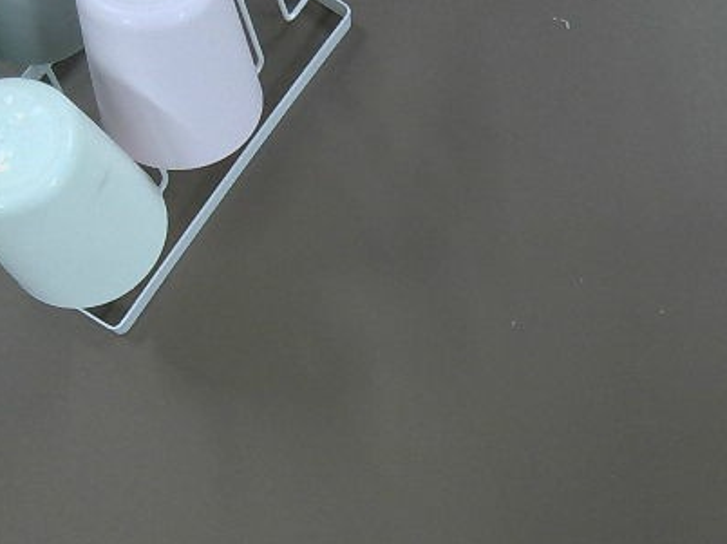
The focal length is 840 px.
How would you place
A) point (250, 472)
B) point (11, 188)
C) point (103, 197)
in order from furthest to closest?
point (250, 472) > point (103, 197) > point (11, 188)

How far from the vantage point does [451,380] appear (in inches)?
18.01

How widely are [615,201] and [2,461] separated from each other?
1.201ft

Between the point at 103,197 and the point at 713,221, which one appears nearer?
the point at 103,197

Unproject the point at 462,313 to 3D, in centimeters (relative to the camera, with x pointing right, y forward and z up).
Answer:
(5.5, 46.7, -2.3)

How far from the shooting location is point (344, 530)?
43.7 cm

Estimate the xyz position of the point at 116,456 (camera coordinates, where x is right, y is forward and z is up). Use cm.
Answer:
(-13.1, 44.6, -9.8)

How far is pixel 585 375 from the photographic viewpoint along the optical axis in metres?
0.458

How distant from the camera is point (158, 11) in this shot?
0.330 meters

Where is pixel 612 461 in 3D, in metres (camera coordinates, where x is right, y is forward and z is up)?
(0.135, 0.446, -0.103)

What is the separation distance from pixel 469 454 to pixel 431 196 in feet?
0.485

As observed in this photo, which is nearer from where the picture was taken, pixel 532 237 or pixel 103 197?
pixel 103 197

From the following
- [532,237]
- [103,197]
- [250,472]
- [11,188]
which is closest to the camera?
[11,188]

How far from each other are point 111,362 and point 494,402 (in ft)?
0.687

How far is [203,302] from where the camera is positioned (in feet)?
1.534

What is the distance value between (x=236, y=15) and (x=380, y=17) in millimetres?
168

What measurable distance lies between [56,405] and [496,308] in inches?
9.61

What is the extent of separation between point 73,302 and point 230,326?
0.336ft

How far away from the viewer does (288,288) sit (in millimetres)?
470

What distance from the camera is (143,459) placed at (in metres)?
0.446

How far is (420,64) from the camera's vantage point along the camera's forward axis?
0.505 m

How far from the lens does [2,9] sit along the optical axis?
37.8cm
